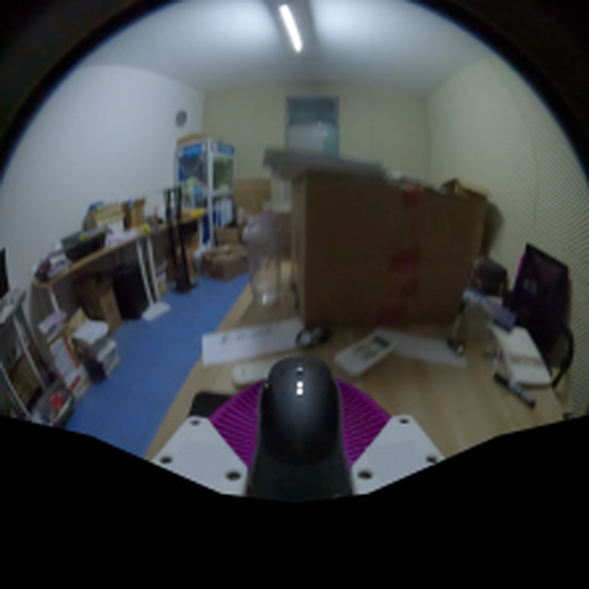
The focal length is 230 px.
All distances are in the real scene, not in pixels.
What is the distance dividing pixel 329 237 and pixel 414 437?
0.361 meters

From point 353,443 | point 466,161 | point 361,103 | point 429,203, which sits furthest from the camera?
point 361,103

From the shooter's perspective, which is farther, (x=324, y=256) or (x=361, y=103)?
(x=361, y=103)

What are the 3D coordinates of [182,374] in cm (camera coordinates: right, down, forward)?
(-68.0, 49.0, 121.6)

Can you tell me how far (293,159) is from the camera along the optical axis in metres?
0.370

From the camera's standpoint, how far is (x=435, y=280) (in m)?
0.433

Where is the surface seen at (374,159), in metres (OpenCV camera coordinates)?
(1.233, -2.085, 2.959)

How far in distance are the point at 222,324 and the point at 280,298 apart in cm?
16.8

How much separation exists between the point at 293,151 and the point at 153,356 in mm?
1533

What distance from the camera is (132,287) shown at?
1.677 meters

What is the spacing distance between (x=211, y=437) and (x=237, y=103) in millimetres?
4385

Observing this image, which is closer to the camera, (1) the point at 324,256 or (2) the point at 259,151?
(1) the point at 324,256

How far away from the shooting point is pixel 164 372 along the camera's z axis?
1.215m

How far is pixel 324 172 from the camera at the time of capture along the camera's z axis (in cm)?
35.0

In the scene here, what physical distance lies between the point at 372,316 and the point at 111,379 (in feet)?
5.150

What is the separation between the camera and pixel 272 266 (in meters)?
0.528

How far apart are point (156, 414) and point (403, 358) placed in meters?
1.184

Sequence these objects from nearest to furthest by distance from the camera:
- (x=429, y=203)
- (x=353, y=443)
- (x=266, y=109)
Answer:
(x=353, y=443) < (x=429, y=203) < (x=266, y=109)

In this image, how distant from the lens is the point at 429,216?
1.228ft

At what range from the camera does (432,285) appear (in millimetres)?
438

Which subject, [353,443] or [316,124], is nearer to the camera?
[353,443]

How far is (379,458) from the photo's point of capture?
0.210 ft

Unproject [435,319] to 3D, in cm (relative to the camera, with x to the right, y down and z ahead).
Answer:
(34.0, 6.2, 48.2)
